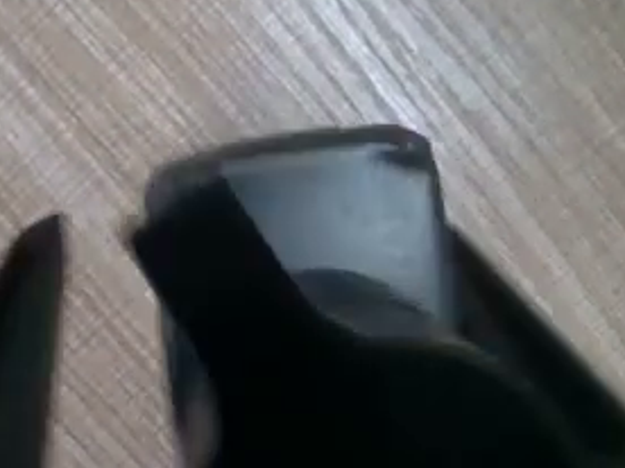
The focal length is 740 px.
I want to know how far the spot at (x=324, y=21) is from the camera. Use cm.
Its depth is about 18.8 centimeters.

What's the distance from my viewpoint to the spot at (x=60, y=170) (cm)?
The depth is 17.8 centimeters.

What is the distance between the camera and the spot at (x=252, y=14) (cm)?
About 18.4 centimeters from the camera.

